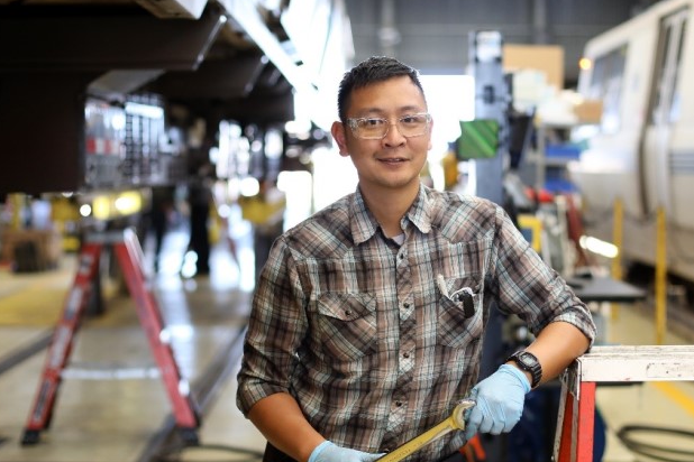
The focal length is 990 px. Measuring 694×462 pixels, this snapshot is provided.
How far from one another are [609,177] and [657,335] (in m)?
3.20

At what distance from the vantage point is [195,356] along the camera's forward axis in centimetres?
851

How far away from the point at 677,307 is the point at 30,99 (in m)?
7.75

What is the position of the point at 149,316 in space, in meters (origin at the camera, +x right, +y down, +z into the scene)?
(-1.16, 0.51, 5.85)

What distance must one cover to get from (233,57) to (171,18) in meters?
2.14

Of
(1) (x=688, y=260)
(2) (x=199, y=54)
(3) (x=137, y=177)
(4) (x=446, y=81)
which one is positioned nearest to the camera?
(2) (x=199, y=54)

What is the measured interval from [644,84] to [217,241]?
10328mm

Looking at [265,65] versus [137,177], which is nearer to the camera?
[137,177]

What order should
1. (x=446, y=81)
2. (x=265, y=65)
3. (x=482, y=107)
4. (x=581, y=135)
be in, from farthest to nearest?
1. (x=446, y=81)
2. (x=581, y=135)
3. (x=265, y=65)
4. (x=482, y=107)

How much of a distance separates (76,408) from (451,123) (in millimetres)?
3776

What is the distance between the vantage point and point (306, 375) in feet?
7.76

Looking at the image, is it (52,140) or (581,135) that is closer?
(52,140)

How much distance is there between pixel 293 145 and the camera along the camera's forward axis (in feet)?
40.9

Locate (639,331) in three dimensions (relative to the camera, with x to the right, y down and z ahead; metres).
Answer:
(2.76, 0.95, 9.26)

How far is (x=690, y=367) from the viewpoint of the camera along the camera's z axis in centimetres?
237

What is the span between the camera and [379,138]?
2279mm

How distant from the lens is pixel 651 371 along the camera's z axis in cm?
238

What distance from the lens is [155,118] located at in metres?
6.31

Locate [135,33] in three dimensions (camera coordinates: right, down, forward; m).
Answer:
(-0.86, -0.81, 4.07)

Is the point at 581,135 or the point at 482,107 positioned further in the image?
the point at 581,135

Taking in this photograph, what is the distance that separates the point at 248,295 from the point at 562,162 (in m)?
4.73

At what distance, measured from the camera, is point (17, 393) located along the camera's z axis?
7.13 metres

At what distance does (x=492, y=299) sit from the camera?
99.7 inches
